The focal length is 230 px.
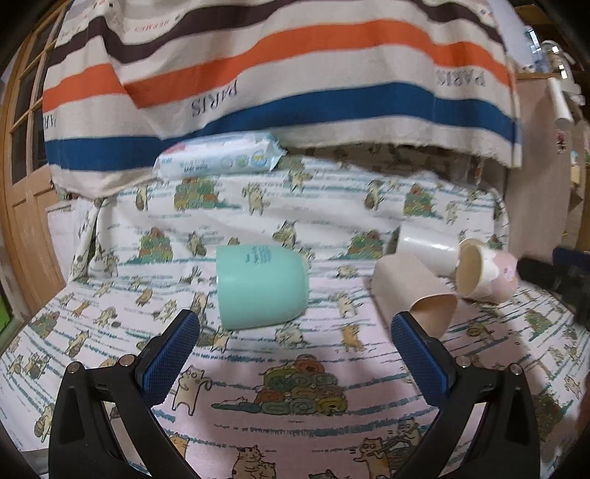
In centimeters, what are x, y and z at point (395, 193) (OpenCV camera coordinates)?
(17.9, -9.3, 36.6)

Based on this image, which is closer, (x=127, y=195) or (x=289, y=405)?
(x=289, y=405)

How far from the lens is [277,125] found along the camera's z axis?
0.382 meters

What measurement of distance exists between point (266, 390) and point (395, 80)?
452mm

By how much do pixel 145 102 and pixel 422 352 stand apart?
501 millimetres

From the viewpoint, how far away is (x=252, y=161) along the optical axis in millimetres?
328

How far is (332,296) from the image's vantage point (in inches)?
11.81

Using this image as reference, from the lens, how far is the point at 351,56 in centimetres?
28.5

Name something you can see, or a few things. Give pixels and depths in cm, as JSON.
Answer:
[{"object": "beige cup", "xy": [415, 293], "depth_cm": 19.3}, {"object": "mint green cup", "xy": [260, 286], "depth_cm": 20.4}, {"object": "striped cloth", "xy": [280, 74], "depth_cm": 32.0}]

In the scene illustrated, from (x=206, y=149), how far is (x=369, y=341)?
1.150ft

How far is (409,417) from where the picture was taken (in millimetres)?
128

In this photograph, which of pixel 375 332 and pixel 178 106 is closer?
pixel 375 332

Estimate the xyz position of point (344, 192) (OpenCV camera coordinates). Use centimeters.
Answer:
(8.4, -8.8, 35.9)

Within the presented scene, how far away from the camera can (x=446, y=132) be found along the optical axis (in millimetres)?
350

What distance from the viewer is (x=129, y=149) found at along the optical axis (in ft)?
0.989

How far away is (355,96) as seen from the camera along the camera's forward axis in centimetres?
32.7

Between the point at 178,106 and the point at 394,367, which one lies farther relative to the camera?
the point at 178,106

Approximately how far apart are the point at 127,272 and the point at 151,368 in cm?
40.5
